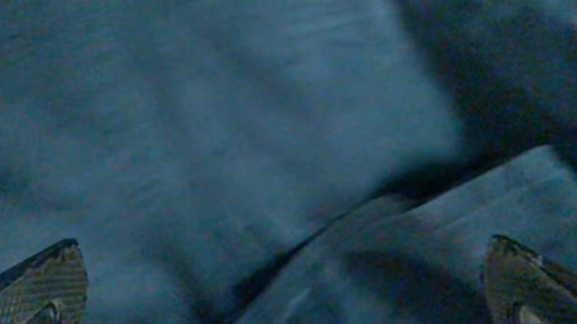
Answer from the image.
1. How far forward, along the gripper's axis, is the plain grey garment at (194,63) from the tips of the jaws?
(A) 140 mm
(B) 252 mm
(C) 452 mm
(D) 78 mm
(A)
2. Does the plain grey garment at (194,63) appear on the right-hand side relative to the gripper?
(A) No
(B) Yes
(A)
